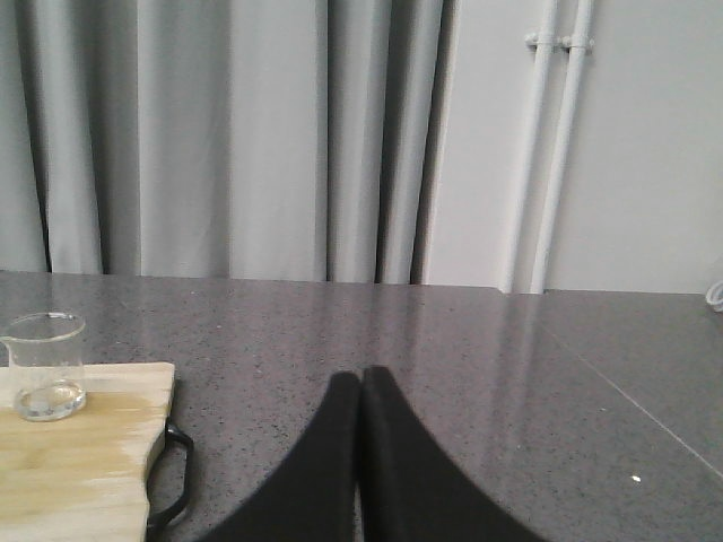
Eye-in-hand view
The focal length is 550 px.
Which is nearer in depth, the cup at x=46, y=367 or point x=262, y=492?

That would be point x=262, y=492.

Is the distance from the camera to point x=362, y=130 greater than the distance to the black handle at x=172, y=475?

yes

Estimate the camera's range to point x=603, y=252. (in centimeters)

The camera is 84.3 cm from point x=603, y=252.

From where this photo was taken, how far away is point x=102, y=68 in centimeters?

Looks like 70.7 cm.

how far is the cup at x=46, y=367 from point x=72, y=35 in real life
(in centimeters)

I'd say 46.8 cm.

